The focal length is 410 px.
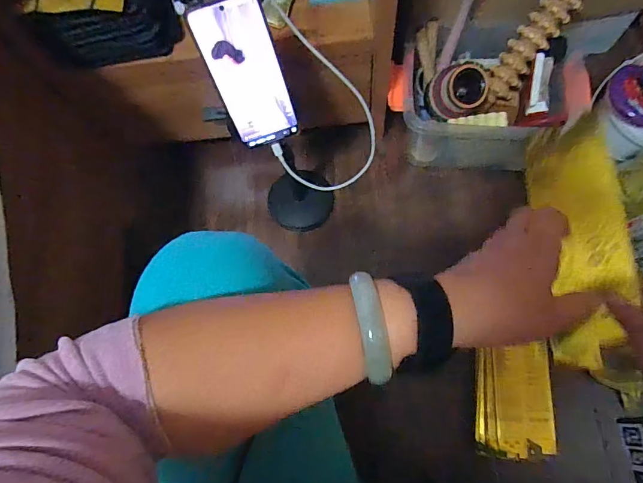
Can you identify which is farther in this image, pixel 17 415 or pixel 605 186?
pixel 605 186

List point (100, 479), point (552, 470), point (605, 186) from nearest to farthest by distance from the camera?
point (100, 479) < point (605, 186) < point (552, 470)

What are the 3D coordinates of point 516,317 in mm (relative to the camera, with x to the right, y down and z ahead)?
(124, 48, 247)

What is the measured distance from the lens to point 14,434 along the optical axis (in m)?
0.167

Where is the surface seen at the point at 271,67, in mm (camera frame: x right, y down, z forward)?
(-53, -193, 476)

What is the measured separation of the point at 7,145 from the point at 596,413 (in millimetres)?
852

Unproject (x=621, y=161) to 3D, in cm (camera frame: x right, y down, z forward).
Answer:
(46.8, -12.5, 61.4)

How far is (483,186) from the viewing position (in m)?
0.710

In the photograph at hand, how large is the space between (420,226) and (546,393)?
333 millimetres

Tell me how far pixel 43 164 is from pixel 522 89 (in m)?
0.716

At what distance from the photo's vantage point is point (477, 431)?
58.8cm

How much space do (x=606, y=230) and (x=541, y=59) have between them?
0.330 meters

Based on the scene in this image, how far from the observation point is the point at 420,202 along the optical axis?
0.737 metres

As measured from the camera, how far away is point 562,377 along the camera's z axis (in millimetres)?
588

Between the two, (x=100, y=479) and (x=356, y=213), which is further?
(x=356, y=213)

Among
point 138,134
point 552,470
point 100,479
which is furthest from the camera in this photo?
point 138,134

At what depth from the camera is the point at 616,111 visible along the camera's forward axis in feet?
2.060

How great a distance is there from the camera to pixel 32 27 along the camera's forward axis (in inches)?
21.13

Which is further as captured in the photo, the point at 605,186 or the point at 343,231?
the point at 343,231

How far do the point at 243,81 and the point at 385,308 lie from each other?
0.352 metres

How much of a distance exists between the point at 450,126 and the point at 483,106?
0.379 feet

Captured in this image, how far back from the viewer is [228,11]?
0.434 metres

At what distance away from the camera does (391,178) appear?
0.754m
